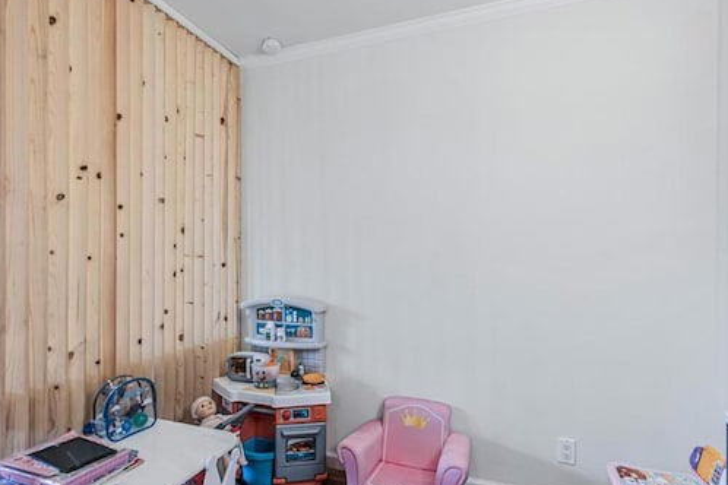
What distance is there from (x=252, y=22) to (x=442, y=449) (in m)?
2.67

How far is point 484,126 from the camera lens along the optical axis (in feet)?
7.64

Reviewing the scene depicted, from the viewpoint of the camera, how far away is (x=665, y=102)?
2.03 m

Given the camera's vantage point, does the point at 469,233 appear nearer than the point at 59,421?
No

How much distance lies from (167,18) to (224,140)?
0.73m

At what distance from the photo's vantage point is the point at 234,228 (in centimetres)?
283

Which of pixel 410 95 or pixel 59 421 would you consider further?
pixel 410 95

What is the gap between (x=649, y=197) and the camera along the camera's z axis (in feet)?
6.66

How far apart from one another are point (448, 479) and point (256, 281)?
5.70 ft

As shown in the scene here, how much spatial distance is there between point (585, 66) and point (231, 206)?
2247 millimetres

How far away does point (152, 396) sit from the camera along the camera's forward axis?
72.3 inches

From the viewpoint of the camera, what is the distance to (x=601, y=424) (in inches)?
80.3

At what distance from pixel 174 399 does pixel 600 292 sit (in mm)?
2405

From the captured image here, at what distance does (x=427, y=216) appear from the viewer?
2418mm

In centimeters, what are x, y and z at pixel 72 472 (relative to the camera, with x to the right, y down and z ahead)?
(-95, 75, 126)

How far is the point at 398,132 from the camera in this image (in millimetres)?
2510

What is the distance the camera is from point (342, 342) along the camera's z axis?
2.56m

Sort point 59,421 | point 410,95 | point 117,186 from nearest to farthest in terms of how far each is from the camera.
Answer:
point 59,421 < point 117,186 < point 410,95

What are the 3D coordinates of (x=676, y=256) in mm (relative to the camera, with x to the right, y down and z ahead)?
(1514, 73, 1977)

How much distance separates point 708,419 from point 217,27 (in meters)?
3.36

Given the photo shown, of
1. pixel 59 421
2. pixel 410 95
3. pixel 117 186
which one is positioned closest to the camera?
pixel 59 421

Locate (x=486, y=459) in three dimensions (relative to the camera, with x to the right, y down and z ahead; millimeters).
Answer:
(692, 1236, 2227)

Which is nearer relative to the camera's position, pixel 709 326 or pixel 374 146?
pixel 709 326
